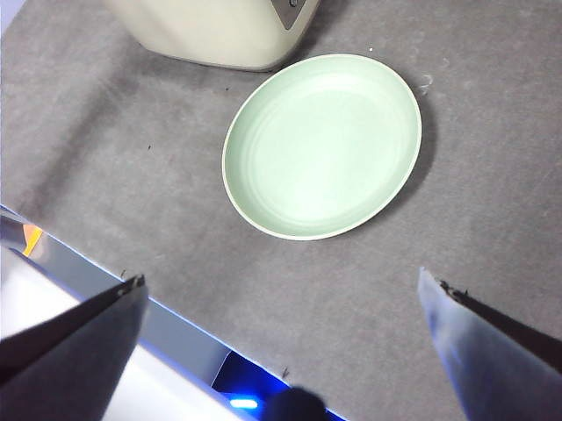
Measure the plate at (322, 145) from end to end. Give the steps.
Real size ≈ 19.7 cm
Opposite edges: (233, 206), (409, 88)
Apparent size = √((409 - 233)² + (206 - 88)²) = 212 px
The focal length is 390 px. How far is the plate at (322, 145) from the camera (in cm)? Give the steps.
Distance from the camera = focal length × real size / apparent size = 390 × 19.7 / 212 = 36.2 cm
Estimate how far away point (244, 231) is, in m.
0.40
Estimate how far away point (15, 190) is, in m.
0.55
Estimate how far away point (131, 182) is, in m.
0.48
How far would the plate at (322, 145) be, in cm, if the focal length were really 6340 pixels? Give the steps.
Distance from the camera = focal length × real size / apparent size = 6340 × 19.7 / 212 = 589.1 cm
